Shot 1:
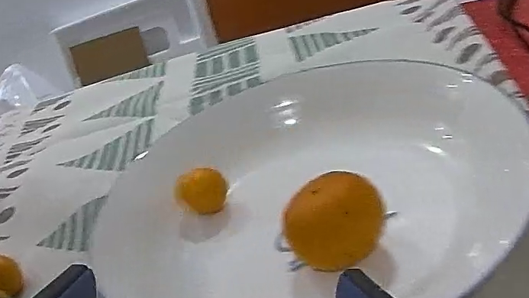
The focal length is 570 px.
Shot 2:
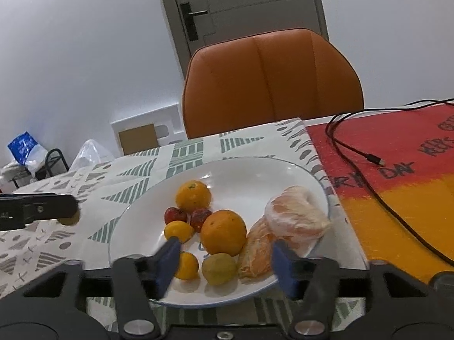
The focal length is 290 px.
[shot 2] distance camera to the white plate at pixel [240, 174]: 32.9cm
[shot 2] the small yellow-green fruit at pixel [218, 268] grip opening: 2.8cm
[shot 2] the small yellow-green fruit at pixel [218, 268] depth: 21.7cm
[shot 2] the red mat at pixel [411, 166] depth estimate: 31.3cm
